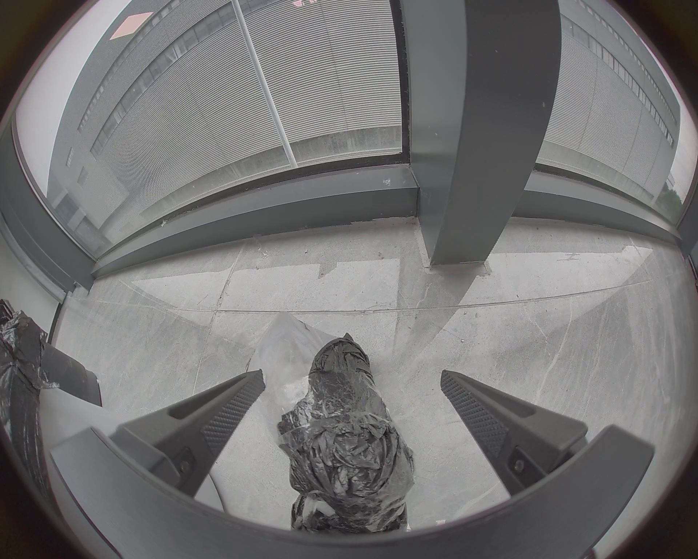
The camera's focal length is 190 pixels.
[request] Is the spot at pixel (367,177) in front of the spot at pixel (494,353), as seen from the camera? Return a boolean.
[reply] False
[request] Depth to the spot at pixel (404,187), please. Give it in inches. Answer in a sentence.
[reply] In this image, the depth of the spot at pixel (404,187) is roughly 7.9 in.
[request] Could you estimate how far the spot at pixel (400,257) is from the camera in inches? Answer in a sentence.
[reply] The spot at pixel (400,257) is at a depth of 8.2 in.
